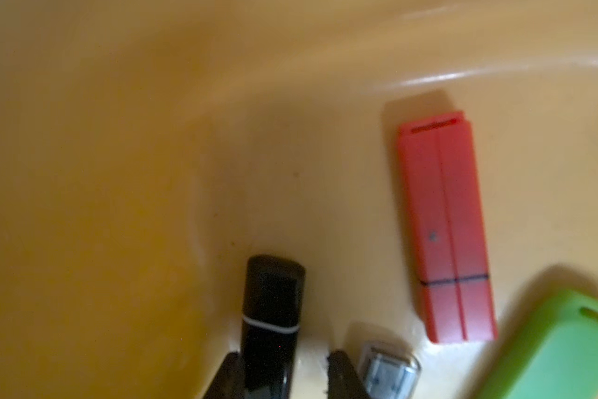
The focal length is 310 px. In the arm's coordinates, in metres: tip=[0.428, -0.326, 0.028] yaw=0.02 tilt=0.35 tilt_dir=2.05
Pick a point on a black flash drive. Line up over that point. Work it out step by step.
Black flash drive: pixel (272, 295)
Going straight down, the gripper lands at: (295, 365)
Gap right in the image ~ -0.006 m
Gap up in the image ~ 0.022 m
Image right, in the arm's axes = (cos(yaw), sin(yaw)) = (cos(0.02), sin(0.02)) = (1.000, 0.020)
Image up, in the arm's axes = (-sin(yaw), cos(yaw)) = (-0.020, 1.000)
Move = gap right * image right + gap up * image up = -0.006 * (1.000, 0.020) + 0.022 * (-0.020, 1.000) = (-0.006, 0.022) m
Target = tip + move = (0.428, -0.326) + (-0.006, 0.022) = (0.422, -0.304) m
Distance to move = sqrt((-0.006)**2 + 0.022**2) = 0.023 m
Lined up to begin with (within 0.02 m)? 0.023 >= 0.02, so no
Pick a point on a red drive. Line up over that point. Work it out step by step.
Red drive: pixel (445, 223)
Going straight down, the gripper lands at: (295, 365)
Gap right in the image ~ 0.040 m
Gap up in the image ~ 0.044 m
Image right, in the arm's axes = (cos(yaw), sin(yaw)) = (cos(0.02), sin(0.02)) = (1.000, 0.020)
Image up, in the arm's axes = (-sin(yaw), cos(yaw)) = (-0.020, 1.000)
Move = gap right * image right + gap up * image up = 0.040 * (1.000, 0.020) + 0.044 * (-0.020, 1.000) = (0.039, 0.045) m
Target = tip + move = (0.428, -0.326) + (0.039, 0.045) = (0.467, -0.281) m
Distance to move = sqrt(0.039**2 + 0.045**2) = 0.060 m
Lined up to begin with (within 0.02 m)? 0.060 >= 0.02, so no
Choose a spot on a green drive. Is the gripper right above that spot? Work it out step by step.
Green drive: pixel (545, 373)
Going straight down, the gripper lands at: (295, 365)
Gap right in the image ~ 0.066 m
Gap up in the image ~ 0.008 m, after correcting for the viewing angle (in raw pixels, the point is below the landing spot)
Image right, in the arm's axes = (cos(yaw), sin(yaw)) = (cos(0.02), sin(0.02)) = (1.000, 0.020)
Image up, in the arm's axes = (-sin(yaw), cos(yaw)) = (-0.020, 1.000)
Move = gap right * image right + gap up * image up = 0.066 * (1.000, 0.020) + 0.008 * (-0.020, 1.000) = (0.066, 0.009) m
Target = tip + move = (0.428, -0.326) + (0.066, 0.009) = (0.494, -0.317) m
Distance to move = sqrt(0.066**2 + 0.009**2) = 0.067 m
Lined up (within 0.02 m)? 0.067 >= 0.02, so no
